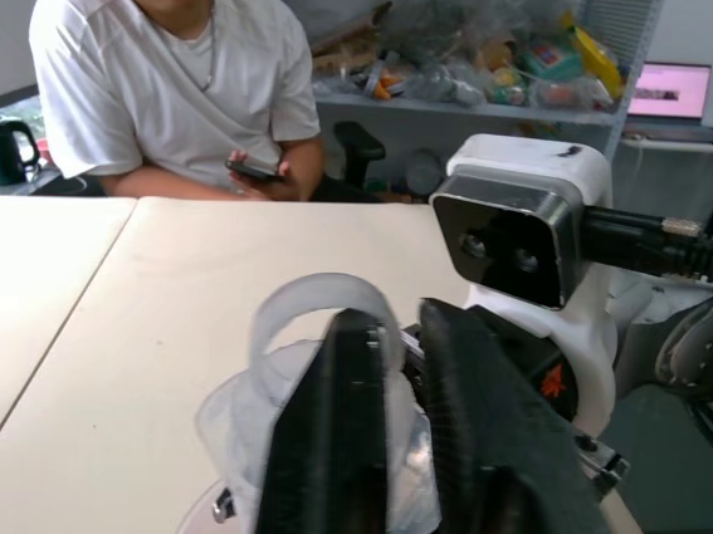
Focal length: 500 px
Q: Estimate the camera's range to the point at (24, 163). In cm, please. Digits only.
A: 137.0
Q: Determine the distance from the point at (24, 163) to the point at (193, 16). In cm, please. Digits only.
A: 89.1
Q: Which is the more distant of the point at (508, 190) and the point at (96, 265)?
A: point at (96, 265)
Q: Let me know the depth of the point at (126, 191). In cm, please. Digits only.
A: 86.3
